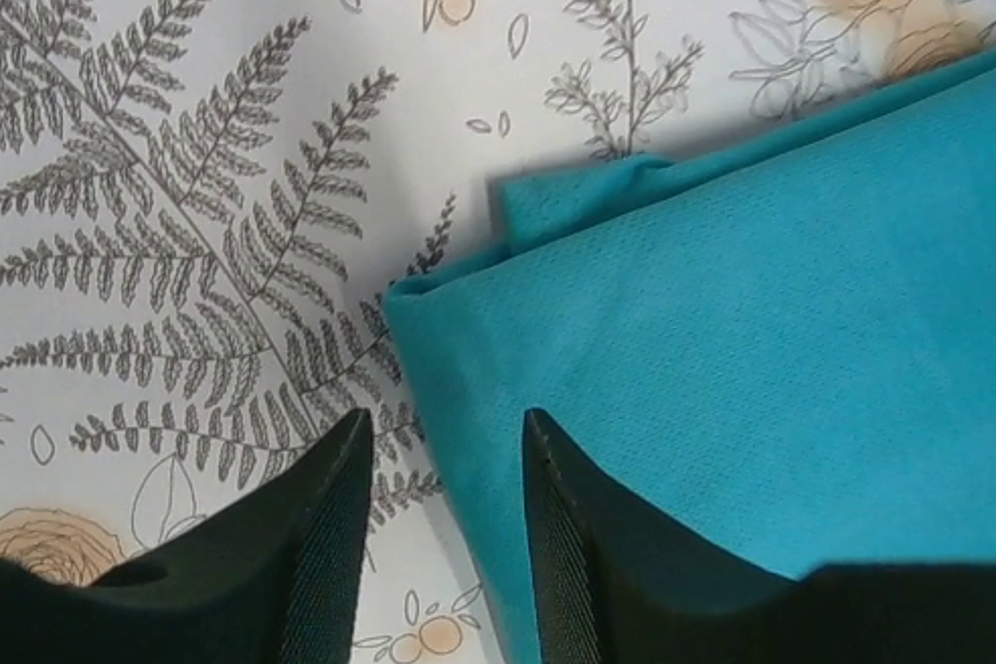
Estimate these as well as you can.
[request] The teal cloth at [818, 333] — how far ahead of the fingertips along the approach axis?
[reply] About 3 centimeters.
[request] How much lateral travel brings the tool tip in line with the teal cloth at [818, 333]?
[reply] 8 centimeters right.
